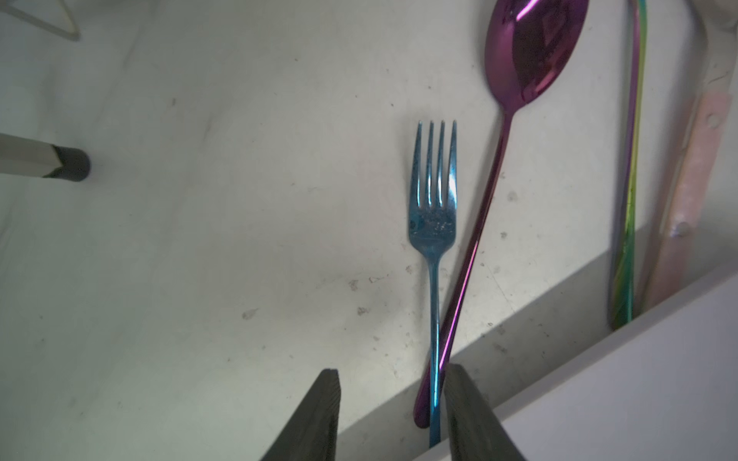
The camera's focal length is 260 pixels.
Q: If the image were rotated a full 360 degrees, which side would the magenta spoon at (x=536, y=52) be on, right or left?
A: Right.
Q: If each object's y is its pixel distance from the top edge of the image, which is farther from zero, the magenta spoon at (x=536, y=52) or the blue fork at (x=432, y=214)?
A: The blue fork.
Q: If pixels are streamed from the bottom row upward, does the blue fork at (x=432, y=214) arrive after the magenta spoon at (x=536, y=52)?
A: No.
